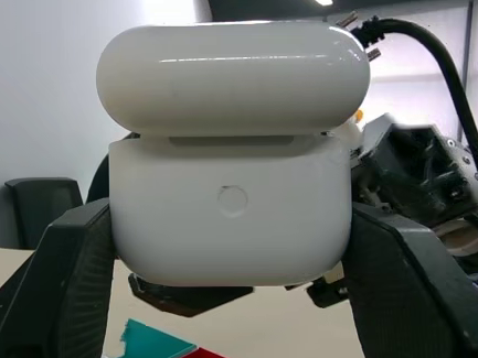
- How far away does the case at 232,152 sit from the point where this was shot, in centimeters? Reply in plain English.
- The distance between the lens and the case at 232,152 is 8.6 cm.
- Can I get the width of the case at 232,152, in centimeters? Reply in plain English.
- The case at 232,152 measures 5.0 cm across.
